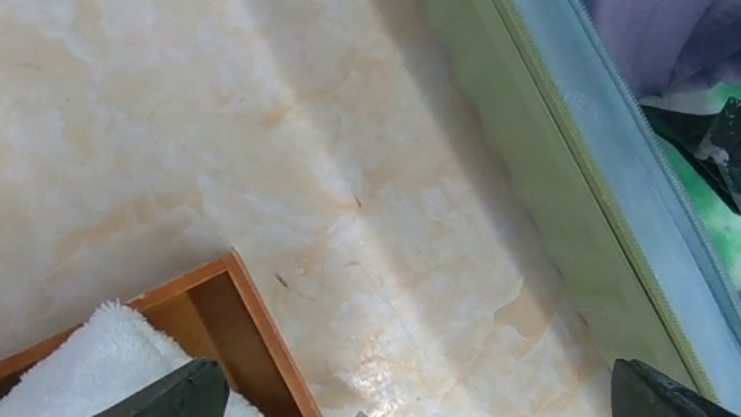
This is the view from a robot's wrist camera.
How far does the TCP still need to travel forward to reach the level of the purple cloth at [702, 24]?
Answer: 20.6 cm.
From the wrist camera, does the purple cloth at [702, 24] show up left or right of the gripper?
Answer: Right.
